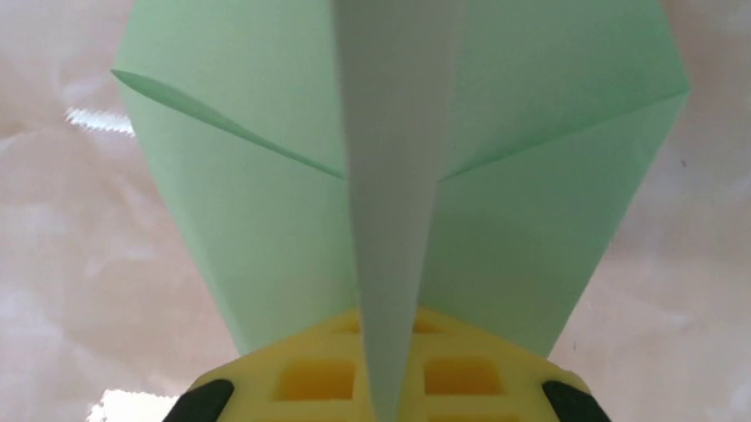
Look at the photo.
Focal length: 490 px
How far forward is the paper plane @ (238, 86), measured from the fingertips along where the gripper points? No need to be exact.
Answer: 2 cm
Are the gripper and the paper plane @ (238, 86) aligned to within 2 cm?
Answer: No
